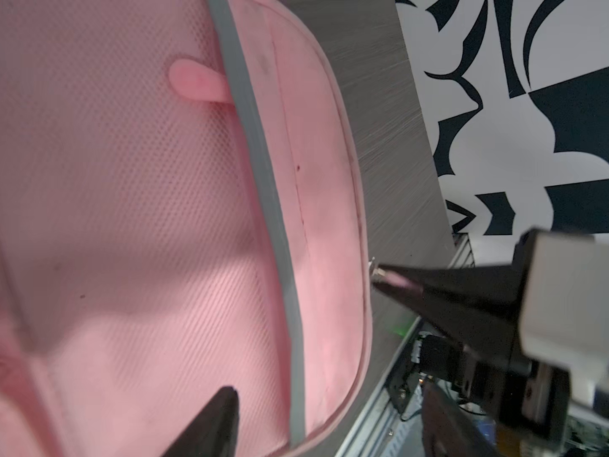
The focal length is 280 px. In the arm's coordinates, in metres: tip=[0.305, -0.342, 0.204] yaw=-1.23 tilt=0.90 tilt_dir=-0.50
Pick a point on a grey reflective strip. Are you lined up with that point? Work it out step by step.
Grey reflective strip: pixel (234, 62)
Where the gripper would land, going straight down: (238, 363)
Gap right in the picture ≈ -0.017 m
Gap up in the picture ≈ 0.124 m
Picture right, in the arm's axes = (cos(yaw), sin(yaw)) = (cos(-1.23), sin(-1.23)) = (0.334, -0.942)
Picture up, in the arm's axes = (-sin(yaw), cos(yaw)) = (0.942, 0.334)
Move = gap right × picture right + gap up × picture up = -0.017 × (0.334, -0.942) + 0.124 × (0.942, 0.334) = (0.111, 0.057) m
Goal = tip + move = (0.305, -0.342) + (0.111, 0.057) = (0.416, -0.285) m
Length of the move = √(0.111² + 0.057²) = 0.125 m
Lined up (within 0.02 m)? 0.125 ≥ 0.02, so no
